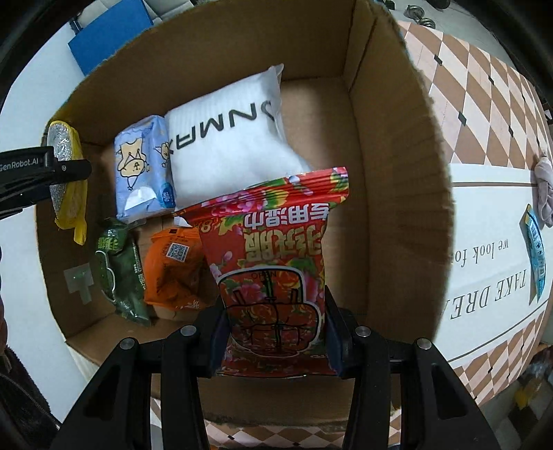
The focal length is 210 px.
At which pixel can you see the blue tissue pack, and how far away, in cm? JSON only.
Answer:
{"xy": [145, 170], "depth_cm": 15.9}

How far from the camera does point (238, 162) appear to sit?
120mm

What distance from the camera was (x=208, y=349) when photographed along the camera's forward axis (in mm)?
68

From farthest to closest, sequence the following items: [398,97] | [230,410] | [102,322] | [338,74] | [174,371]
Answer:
1. [102,322]
2. [338,74]
3. [230,410]
4. [398,97]
5. [174,371]

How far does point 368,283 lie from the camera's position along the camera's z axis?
0.165 metres

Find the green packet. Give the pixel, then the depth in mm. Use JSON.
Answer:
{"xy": [119, 270], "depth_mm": 174}

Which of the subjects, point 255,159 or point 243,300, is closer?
point 243,300

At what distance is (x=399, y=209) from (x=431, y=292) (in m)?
0.050

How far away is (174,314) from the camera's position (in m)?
0.206

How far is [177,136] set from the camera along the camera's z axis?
127mm

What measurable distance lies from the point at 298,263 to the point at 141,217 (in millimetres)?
160

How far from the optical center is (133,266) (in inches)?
7.59

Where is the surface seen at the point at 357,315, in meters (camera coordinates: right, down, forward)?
(0.073, 0.072, 0.170)

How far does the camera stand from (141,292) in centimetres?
19.7

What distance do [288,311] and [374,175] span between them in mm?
108

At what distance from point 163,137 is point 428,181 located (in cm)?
19.7

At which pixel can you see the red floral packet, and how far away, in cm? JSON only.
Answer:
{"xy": [273, 263], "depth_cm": 8.4}

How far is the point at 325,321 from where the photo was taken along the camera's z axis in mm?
90

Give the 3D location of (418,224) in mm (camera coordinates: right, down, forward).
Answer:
(68, -5, 84)

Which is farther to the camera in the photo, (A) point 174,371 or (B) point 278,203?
(B) point 278,203
